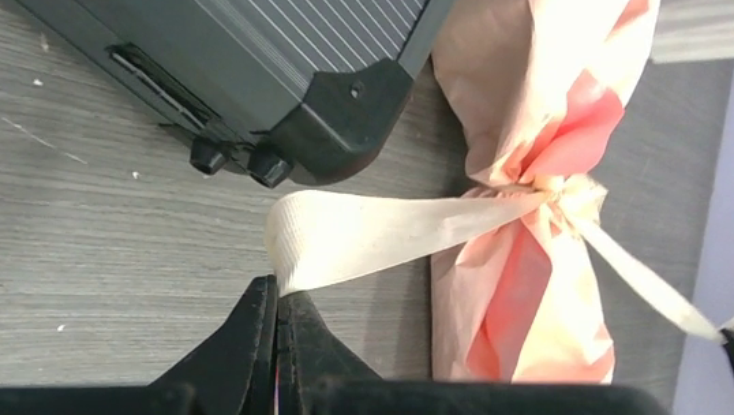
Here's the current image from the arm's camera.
What's the z-distance of the spot at column 457, row 94 from the camera (cm)?
Answer:
The camera is 38.1 centimetres from the spot at column 457, row 94.
What's the z-distance of the spot at column 379, row 290 from the camera (cm)?
Answer:
The camera is 38.2 centimetres from the spot at column 379, row 290.
What's the z-distance of the spot at column 489, row 285 from the camera (cm)?
Answer:
The camera is 38.2 centimetres from the spot at column 489, row 285.
What's the z-distance of the spot at column 566, row 159 from the camera (cm)?
Answer:
The camera is 35.3 centimetres from the spot at column 566, row 159.
